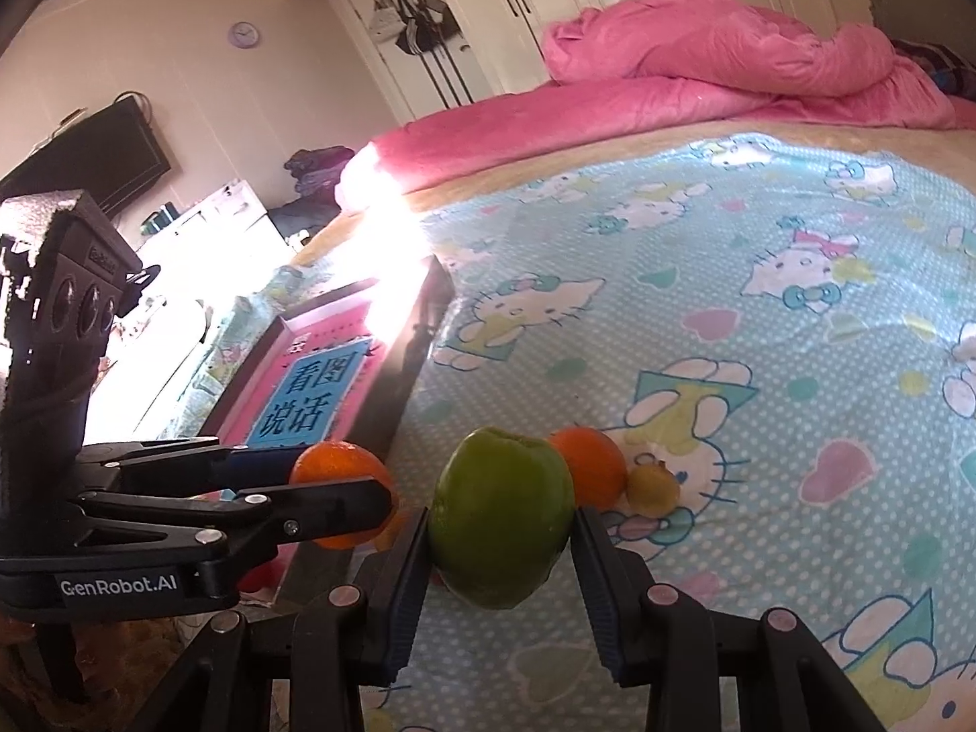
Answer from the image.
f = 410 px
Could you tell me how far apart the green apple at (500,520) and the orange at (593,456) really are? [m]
0.075
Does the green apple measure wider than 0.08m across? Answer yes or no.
no
